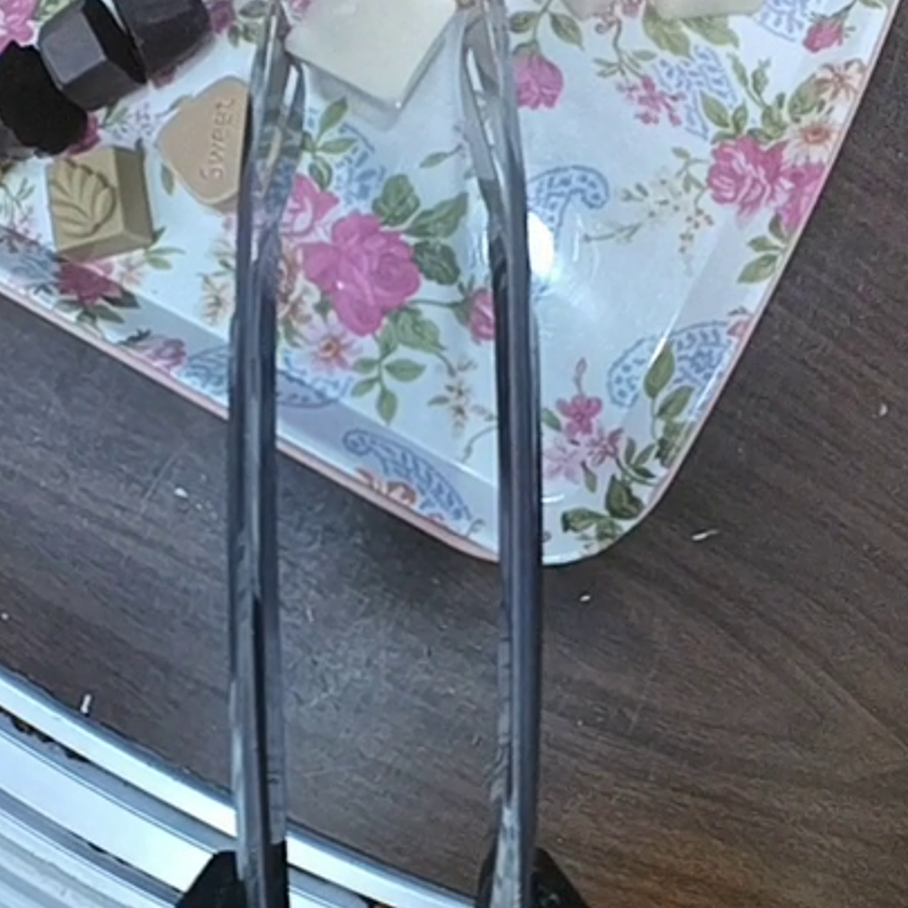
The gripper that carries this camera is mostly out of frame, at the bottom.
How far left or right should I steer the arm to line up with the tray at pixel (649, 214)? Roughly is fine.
right by 6 cm

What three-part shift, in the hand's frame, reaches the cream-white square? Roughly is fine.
left by 0 cm; up by 12 cm; forward by 10 cm

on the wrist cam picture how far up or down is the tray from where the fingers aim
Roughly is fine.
up by 8 cm

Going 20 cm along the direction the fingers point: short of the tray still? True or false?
false

